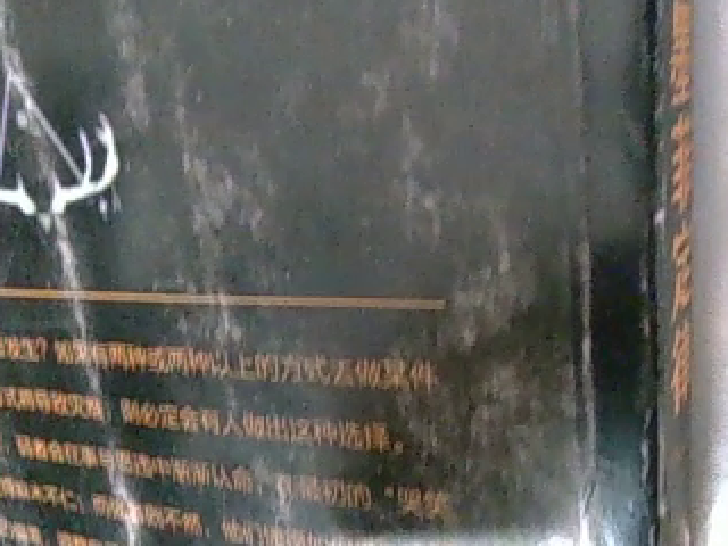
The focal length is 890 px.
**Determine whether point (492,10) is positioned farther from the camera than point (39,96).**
Nope

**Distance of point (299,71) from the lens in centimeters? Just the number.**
8.7

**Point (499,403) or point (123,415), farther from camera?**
point (123,415)

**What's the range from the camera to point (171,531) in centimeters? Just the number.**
11.0

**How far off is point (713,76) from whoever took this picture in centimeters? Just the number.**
8.3

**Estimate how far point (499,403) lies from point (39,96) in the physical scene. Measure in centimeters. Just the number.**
6.1

